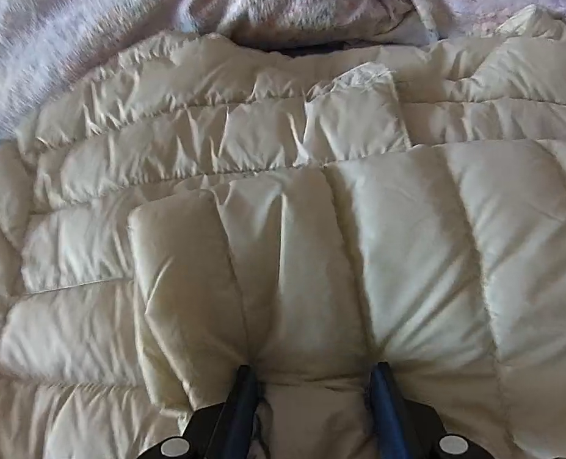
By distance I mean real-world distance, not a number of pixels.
Tell me how far it is between the point at (x=391, y=169) and the point at (x=393, y=323).
56 millimetres
Depth estimate for the point at (x=393, y=323), please.
114 millimetres
What is the depth value of the point at (x=256, y=133)?
161 millimetres
Depth to the point at (x=358, y=214), please.
128 millimetres
